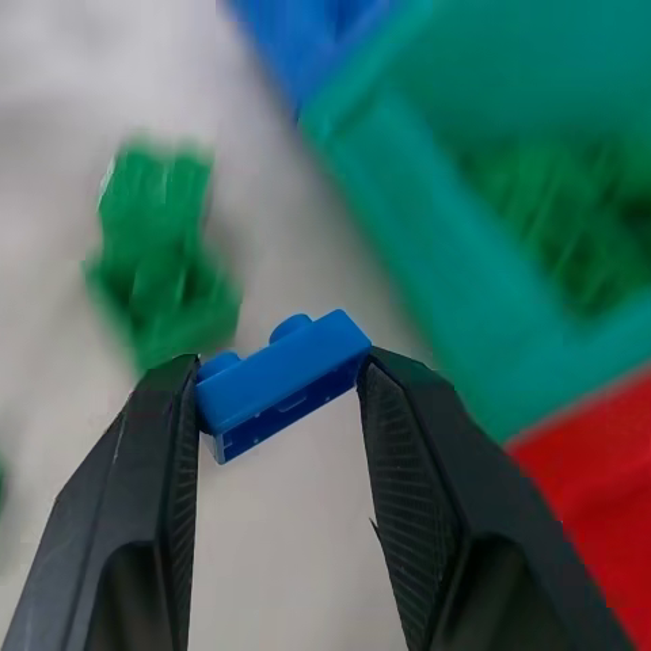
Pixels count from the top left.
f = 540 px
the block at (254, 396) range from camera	8.9 cm
